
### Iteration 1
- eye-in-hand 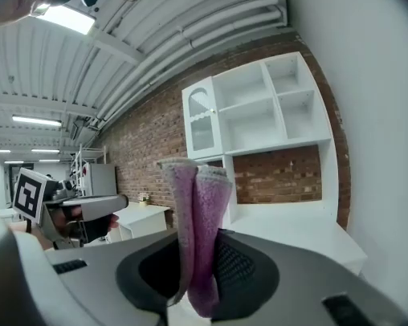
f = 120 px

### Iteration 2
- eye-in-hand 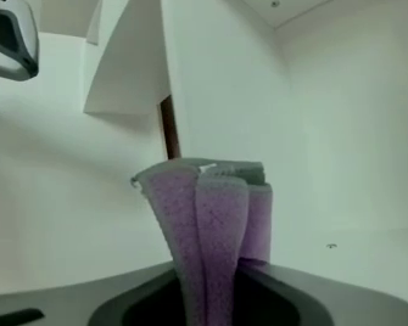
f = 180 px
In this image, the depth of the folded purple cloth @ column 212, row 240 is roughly 8.7 centimetres.
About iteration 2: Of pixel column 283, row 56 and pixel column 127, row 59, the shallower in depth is pixel column 283, row 56.
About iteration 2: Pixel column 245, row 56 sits 19.9 centimetres from the camera.
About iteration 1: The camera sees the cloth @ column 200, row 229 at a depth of 8.0 centimetres.
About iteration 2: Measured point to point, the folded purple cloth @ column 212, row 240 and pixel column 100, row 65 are 40.6 centimetres apart.
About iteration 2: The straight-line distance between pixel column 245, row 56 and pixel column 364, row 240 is 30.0 centimetres.
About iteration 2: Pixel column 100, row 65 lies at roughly 33.0 centimetres from the camera.
